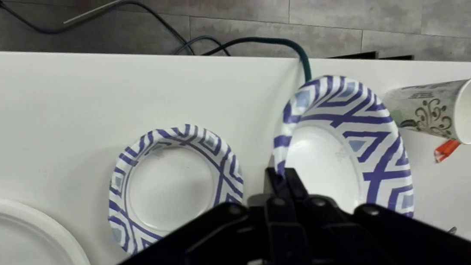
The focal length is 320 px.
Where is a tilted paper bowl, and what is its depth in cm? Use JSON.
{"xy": [346, 149], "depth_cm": 23.7}
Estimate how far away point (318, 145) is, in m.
0.229
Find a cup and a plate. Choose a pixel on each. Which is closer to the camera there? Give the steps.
Cup: pixel (439, 109), depth: about 40.4 cm
Plate: pixel (7, 258), depth: about 29.6 cm
Depths: 29.6 < 40.4
Closer to the camera: plate
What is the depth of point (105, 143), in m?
0.319
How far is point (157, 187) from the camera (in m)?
0.349
